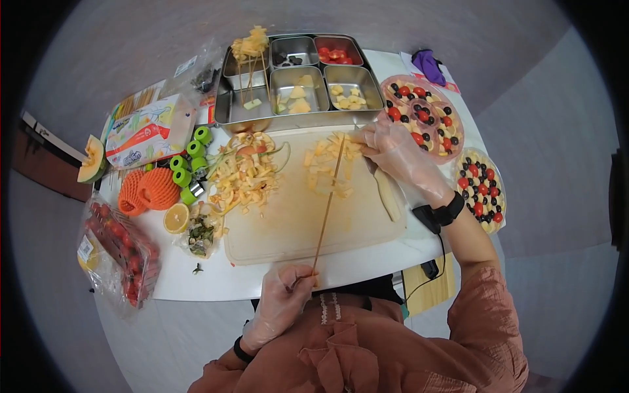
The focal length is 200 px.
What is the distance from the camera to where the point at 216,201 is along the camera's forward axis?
32.9 cm

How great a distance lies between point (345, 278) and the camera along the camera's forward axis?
327 millimetres

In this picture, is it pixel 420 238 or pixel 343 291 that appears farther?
pixel 343 291

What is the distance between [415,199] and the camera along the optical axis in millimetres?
322

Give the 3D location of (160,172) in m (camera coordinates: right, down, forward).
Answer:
(-0.286, -0.050, 0.285)

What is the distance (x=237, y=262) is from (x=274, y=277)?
9.8 cm

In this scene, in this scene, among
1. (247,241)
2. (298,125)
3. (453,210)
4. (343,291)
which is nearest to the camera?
(453,210)

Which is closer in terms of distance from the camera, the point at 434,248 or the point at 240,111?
the point at 434,248

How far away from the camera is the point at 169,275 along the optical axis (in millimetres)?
291

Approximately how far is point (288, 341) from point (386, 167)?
309mm

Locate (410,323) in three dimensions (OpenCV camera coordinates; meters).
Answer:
(0.586, 0.775, 0.994)

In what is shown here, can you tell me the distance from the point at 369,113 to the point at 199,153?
1.137ft

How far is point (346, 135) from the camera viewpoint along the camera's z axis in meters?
0.38

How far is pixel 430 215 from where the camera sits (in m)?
0.32

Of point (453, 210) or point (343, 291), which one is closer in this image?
point (453, 210)

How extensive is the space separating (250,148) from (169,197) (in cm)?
17.6

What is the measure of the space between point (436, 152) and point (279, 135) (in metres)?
0.34

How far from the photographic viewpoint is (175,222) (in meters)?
0.29

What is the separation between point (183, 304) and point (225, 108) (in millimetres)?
1002

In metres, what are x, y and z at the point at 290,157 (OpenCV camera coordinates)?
(-0.049, -0.079, 0.363)

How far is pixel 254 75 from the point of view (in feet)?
1.17

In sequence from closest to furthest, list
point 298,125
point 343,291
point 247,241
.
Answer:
point 247,241 → point 298,125 → point 343,291

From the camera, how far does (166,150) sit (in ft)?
0.98
